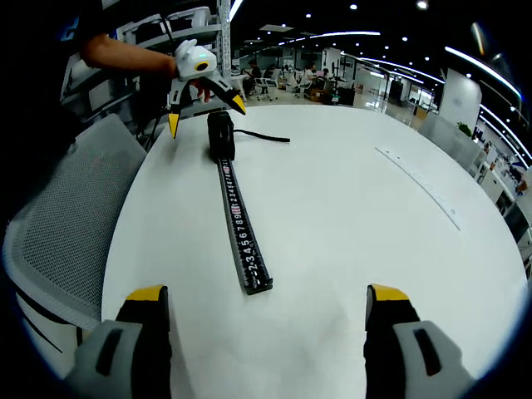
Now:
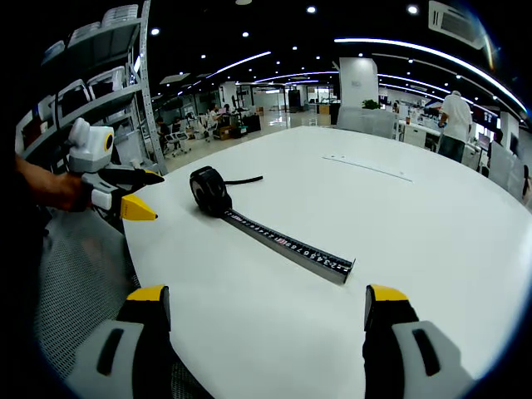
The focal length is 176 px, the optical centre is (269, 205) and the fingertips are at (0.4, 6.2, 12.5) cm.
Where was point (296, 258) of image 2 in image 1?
[232, 234]
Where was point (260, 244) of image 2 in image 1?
[221, 203]
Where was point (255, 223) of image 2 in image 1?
[235, 181]
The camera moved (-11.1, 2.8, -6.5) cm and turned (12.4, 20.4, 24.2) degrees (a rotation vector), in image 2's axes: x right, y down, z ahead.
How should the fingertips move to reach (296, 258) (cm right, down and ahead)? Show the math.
In image 1: (232, 234)
Lens distortion: small
With the camera's turn undone = (232, 234) rotated by (-12.4, -20.4, -24.2) degrees = (183, 313)
Shift in x = 183 - 296 = -113 px
Pixels from centre = 183 - 269 = -86 px
Depth = (focal length * move right - pixels from centre * move ahead) / shift = (176 * (-11.1) - (-86) * (-6.5)) / (-113) = (-1953.6 - 559) / (-113) = -2512.6 / (-113) = 22.2 cm
Right of the camera ~ 3.5 cm
Down from the camera ~ 6.9 cm
From the fingertips = (right, down, depth) - fingertips = (3.5, 6.9, 22.2) - (0.4, 6.2, 12.5) = (3.1, 0.7, 9.7) cm
Between the fingers? no
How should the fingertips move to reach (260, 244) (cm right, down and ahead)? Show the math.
In image 1: (221, 203)
Lens distortion: small
With the camera's turn undone = (221, 203) rotated by (-12.4, -20.4, -24.2) degrees = (155, 284)
Shift in x = 155 - 260 = -105 px
Pixels from centre = 155 - 269 = -114 px
Depth = (focal length * move right - pixels from centre * move ahead) / shift = (176 * (-11.1) - (-114) * (-6.5)) / (-105) = (-1953.6 - 741) / (-105) = -2694.6 / (-105) = 25.7 cm
Right of the camera = (x - centre x) * depth / focal length = (260 - 269) * 25.7 / 176 = -1.3 cm
Down from the camera = (y - centre y) * depth / focal length = (244 - 205) * 25.7 / 176 = 5.7 cm
From the fingertips = (right, down, depth) - fingertips = (-1.3, 5.7, 25.7) - (0.4, 6.2, 12.5) = (-1.7, -0.5, 13.2) cm
Between the fingers? no
